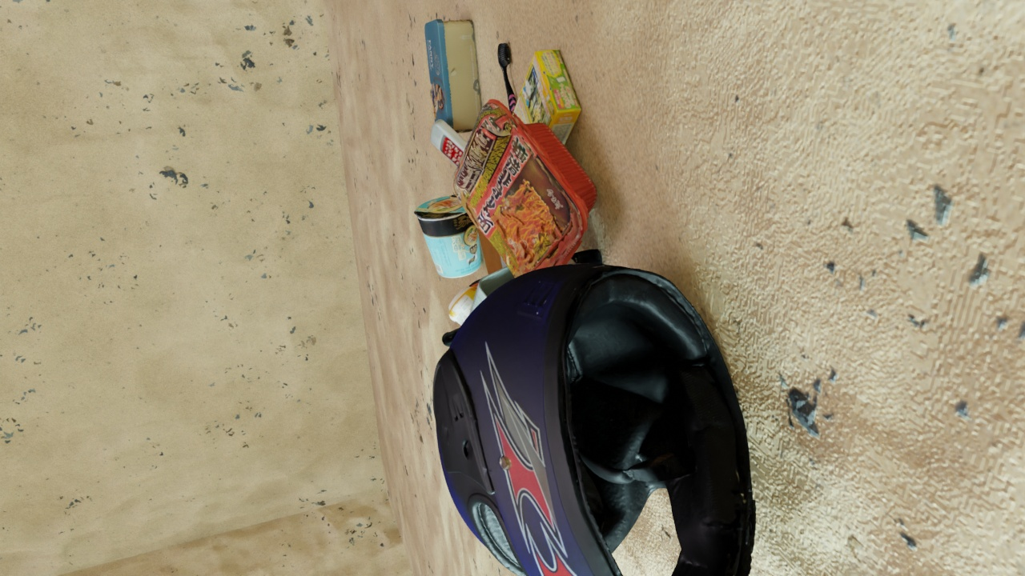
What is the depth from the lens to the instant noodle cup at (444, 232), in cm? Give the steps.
Opposite edges: (437, 198), (467, 276)
Physical size across the line of sight ≈ 14.3 cm
Size in the image = √((467 − 437)² + (276 − 198)²) = 84 px
Focal length ≈ 730 px
Distance from the camera = focal length × physical size / size in the image = 730 × 14.3 / 84 = 124.3 cm
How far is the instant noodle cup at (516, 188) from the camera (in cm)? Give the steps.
Opposite edges: (477, 120), (576, 252)
Physical size across the line of sight ≈ 18.6 cm
Size in the image = √((576 − 477)² + (252 − 120)²) = 165 px
Distance from the camera = focal length × physical size / size in the image = 730 × 18.6 / 165 = 82.3 cm
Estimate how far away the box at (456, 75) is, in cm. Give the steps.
Opposite edges: (448, 20), (459, 131)
Physical size across the line of sight ≈ 17.5 cm
Size in the image = √((459 − 448)² + (131 − 20)²) = 112 px
Distance from the camera = focal length × physical size / size in the image = 730 × 17.5 / 112 = 114.1 cm
